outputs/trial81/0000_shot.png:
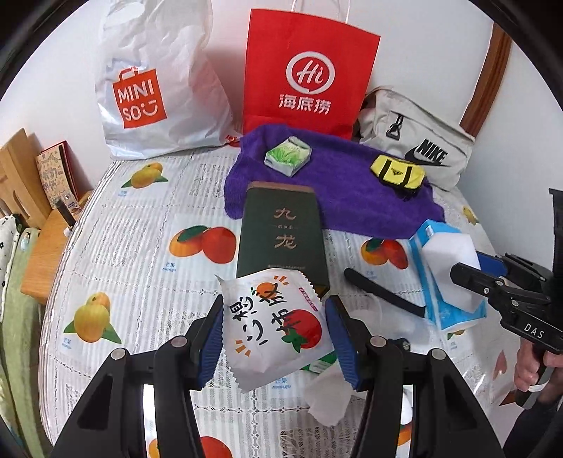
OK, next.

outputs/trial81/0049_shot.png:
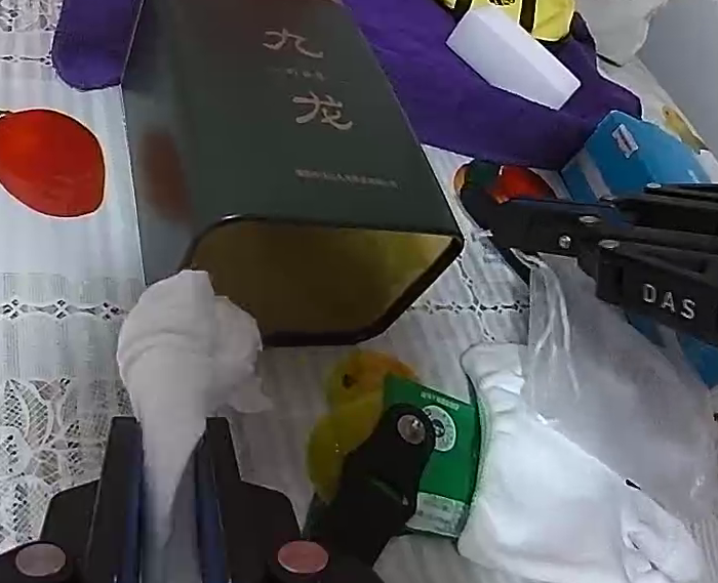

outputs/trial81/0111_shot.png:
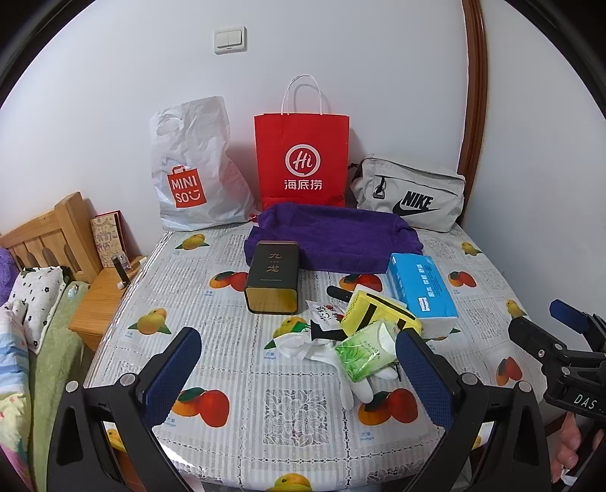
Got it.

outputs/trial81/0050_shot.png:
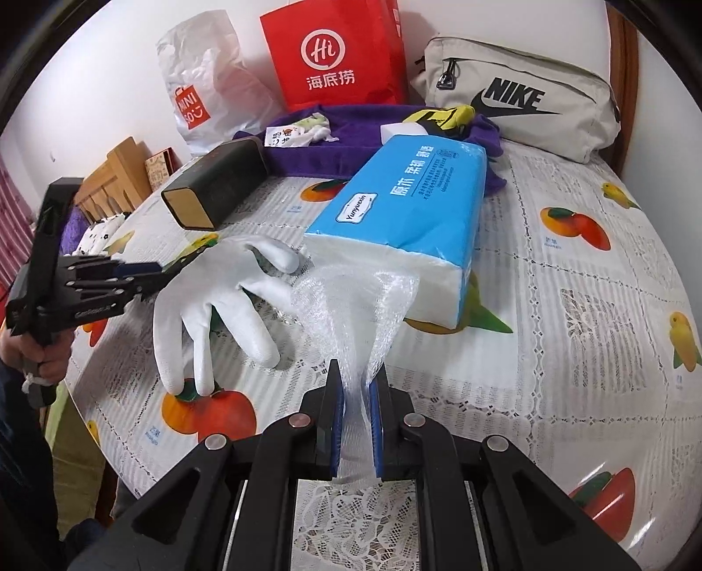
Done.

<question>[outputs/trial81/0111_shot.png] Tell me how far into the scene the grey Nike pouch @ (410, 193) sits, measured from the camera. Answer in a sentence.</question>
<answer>It's 0.554 metres away.</answer>
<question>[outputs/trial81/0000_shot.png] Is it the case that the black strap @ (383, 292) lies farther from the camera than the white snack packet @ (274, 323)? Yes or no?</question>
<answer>Yes.</answer>
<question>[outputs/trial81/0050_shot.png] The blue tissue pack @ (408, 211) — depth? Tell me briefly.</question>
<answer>Roughly 0.134 metres.</answer>
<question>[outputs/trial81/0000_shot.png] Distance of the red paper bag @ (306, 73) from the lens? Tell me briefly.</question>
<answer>0.286 metres, roughly.</answer>
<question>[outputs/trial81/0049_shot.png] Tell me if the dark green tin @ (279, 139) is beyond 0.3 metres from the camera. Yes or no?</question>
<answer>No.</answer>
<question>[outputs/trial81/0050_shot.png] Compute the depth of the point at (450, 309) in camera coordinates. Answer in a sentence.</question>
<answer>I'd estimate 0.139 metres.</answer>
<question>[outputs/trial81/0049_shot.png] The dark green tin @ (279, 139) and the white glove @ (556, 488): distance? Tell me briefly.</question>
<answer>About 0.143 metres.</answer>
